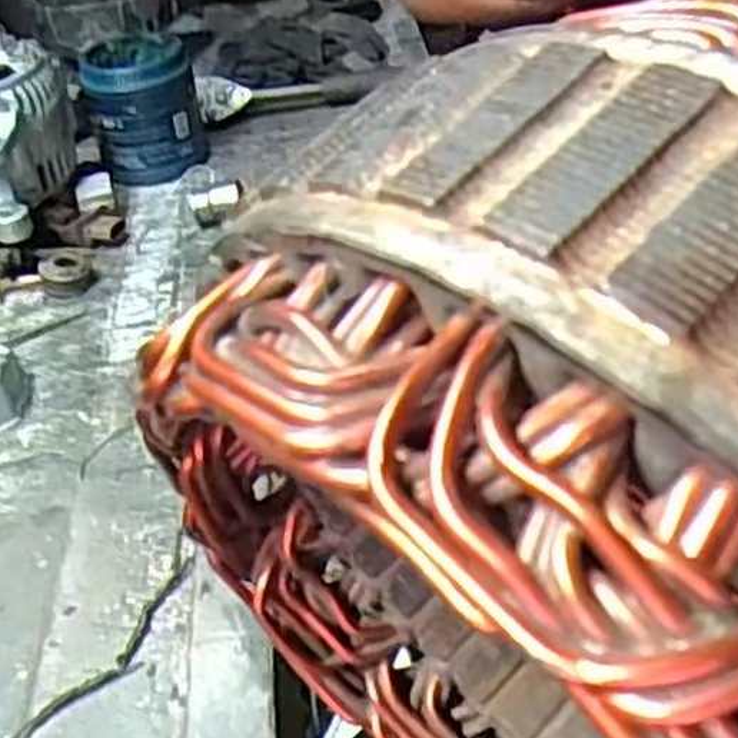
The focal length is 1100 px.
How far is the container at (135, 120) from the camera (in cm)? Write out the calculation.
Edge pixels: (123, 36), (165, 184)
Physical span ≈ 13.1 cm
Span in pixels = √((165 − 123)² + (184 − 36)²) = 154 px
Distance = focal length × physical span / span in pixels = 1100 × 13.1 / 154 = 93.6 cm
